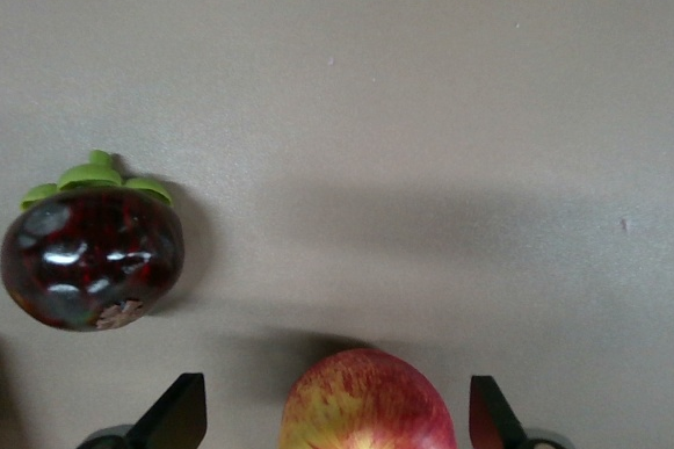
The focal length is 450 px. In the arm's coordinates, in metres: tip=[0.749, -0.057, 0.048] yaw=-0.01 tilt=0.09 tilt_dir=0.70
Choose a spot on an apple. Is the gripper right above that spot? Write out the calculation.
Apple: at (368, 428)
Spot straight below the gripper: (337, 400)
Error right in the picture: about 0.011 m
Error up in the picture: about -0.005 m
Picture right, in the arm's axes = (cos(yaw), sin(yaw)) = (cos(-0.01), sin(-0.01)) = (1.000, -0.010)
Picture up, in the arm's axes = (-sin(yaw), cos(yaw)) = (0.010, 1.000)
Move = error right * picture right + error up * picture up = 0.011 * (1.000, -0.010) + (-0.005) * (0.010, 1.000) = (0.011, -0.005) m
New position = tip + move = (0.749, -0.057) + (0.011, -0.005) = (0.760, -0.062) m
Length of the move = sqrt(0.011^2 + (-0.005)^2) = 0.012 m
Lined up (within 0.02 m)? 0.012 < 0.02, so yes
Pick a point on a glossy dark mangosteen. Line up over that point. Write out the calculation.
Glossy dark mangosteen: at (92, 254)
Spot straight below the gripper: (337, 400)
Error right in the picture: about -0.083 m
Error up in the picture: about 0.056 m
Picture right, in the arm's axes = (cos(yaw), sin(yaw)) = (cos(-0.01), sin(-0.01)) = (1.000, -0.010)
Picture up, in the arm's axes = (-sin(yaw), cos(yaw)) = (0.010, 1.000)
Move = error right * picture right + error up * picture up = -0.083 * (1.000, -0.010) + 0.056 * (0.010, 1.000) = (-0.082, 0.057) m
New position = tip + move = (0.749, -0.057) + (-0.082, 0.057) = (0.667, 0.000) m
Length of the move = sqrt((-0.082)^2 + 0.057^2) = 0.100 m
Lined up to begin with (within 0.02 m)? 0.100 >= 0.02, so no
